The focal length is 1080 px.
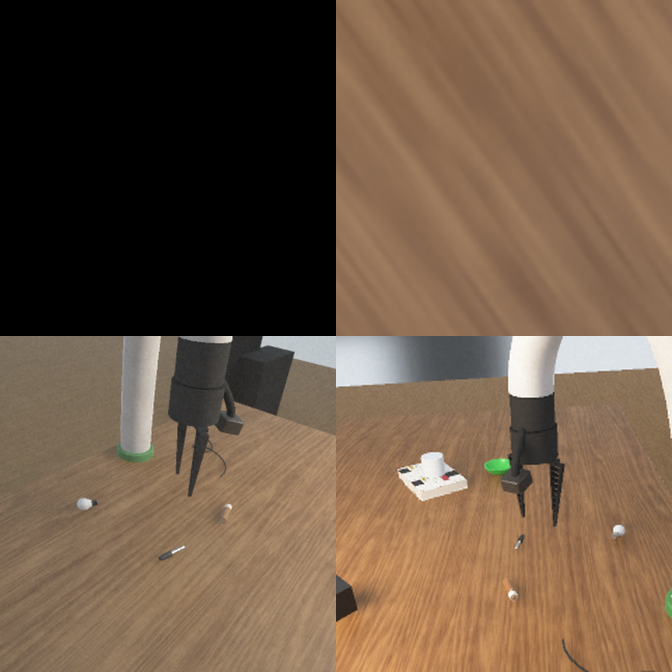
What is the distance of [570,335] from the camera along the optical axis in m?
0.21

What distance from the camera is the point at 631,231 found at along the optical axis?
20.3 centimetres

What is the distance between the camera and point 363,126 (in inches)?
7.58

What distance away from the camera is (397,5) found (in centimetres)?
18.7

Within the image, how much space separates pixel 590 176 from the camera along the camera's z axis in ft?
0.65

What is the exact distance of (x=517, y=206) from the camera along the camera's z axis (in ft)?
0.66
